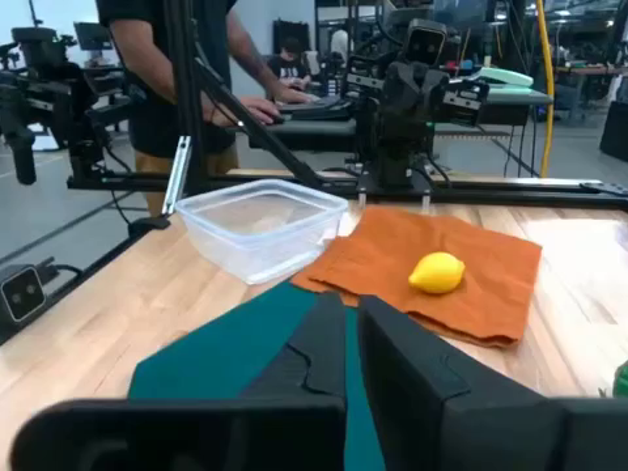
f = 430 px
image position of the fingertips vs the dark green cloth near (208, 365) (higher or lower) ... Higher.
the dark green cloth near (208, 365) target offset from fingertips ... 0.087 m to the left; 0.167 m down; 0.198 m forward.
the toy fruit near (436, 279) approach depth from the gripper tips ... 0.298 m.
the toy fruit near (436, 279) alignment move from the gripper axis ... 0.128 m to the right; 0.136 m down.
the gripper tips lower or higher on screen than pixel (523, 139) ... Lower.
